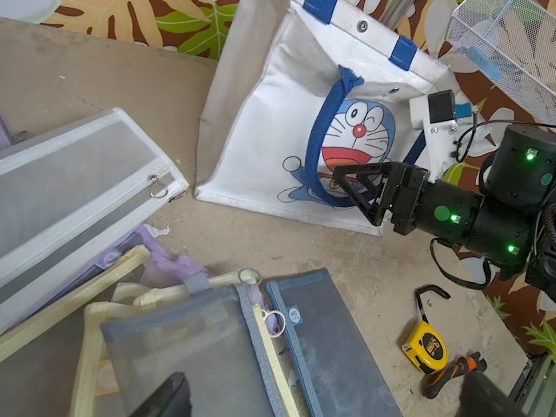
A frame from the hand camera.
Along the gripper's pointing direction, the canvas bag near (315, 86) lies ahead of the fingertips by 28.2 centimeters.
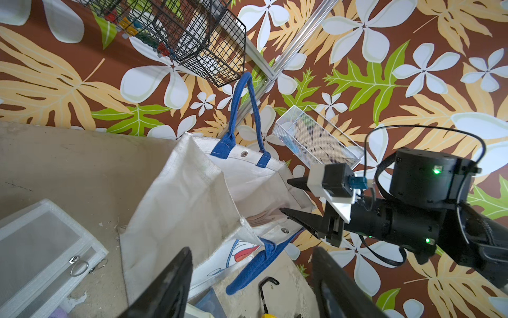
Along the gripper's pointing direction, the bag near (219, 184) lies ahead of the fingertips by 12.7 centimeters.
